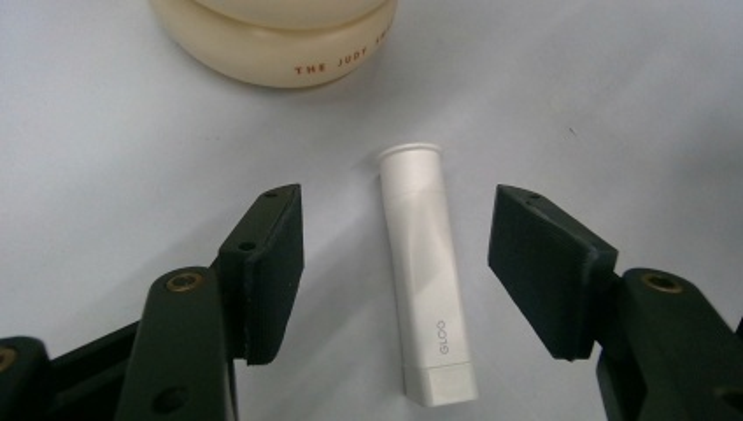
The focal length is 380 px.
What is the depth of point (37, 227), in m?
0.12
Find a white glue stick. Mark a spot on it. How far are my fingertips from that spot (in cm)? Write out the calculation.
Where the fingertips would meet: at (405, 217), depth ~ 11.2 cm
White glue stick: at (428, 281), depth ~ 13.0 cm
Forward = object depth - fingertip depth = 13.0 - 11.2 = 1.8 cm
Right of the fingertips ~ 1.0 cm
Down from the fingertips ~ 2.2 cm
Straight-line distance = sqrt(forward**2 + right**2 + down**2) = sqrt(1.8**2 + 1.0**2 + 2.2**2) = 3.0 cm
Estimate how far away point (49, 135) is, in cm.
13.5
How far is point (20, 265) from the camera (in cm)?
12.1
